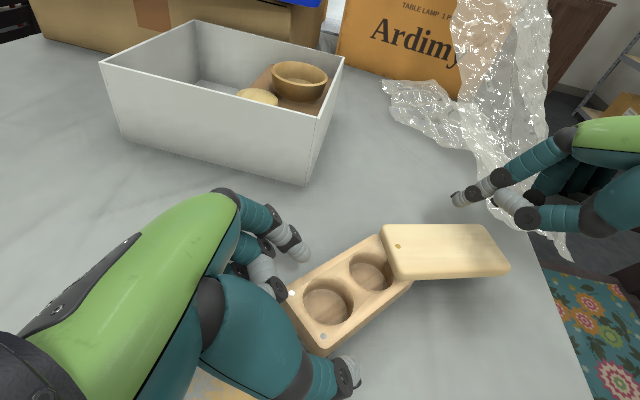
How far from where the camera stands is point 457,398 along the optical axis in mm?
195

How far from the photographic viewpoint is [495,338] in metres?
0.229

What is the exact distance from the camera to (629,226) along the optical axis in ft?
0.554

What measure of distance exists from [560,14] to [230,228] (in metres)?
3.452

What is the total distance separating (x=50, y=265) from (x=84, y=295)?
0.188 m

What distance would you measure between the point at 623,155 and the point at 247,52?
39.0 centimetres

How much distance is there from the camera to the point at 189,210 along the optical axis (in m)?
0.113

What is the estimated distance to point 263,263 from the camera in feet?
0.565

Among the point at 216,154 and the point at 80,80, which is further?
the point at 80,80

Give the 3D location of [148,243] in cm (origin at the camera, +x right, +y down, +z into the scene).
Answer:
(-5.3, 1.3, 9.4)

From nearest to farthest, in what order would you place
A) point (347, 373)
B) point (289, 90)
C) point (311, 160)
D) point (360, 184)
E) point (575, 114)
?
point (347, 373) < point (311, 160) < point (289, 90) < point (360, 184) < point (575, 114)

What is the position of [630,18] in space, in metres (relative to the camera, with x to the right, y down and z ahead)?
(2.810, -1.642, 2.739)

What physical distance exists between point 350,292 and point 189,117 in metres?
0.214

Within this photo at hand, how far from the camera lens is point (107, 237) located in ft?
0.767

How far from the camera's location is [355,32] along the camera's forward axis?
55.1cm

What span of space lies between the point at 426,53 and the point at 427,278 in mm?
452

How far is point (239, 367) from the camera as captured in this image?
0.304 ft

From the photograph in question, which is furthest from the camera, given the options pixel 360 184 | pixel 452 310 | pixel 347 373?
pixel 360 184

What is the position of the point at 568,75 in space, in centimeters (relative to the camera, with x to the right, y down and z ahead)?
(256.6, -128.6, 312.6)

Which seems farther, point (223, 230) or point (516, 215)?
point (516, 215)

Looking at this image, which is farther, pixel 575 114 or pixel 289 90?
pixel 575 114

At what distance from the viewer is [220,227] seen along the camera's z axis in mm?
112

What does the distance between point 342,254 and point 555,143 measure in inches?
6.31
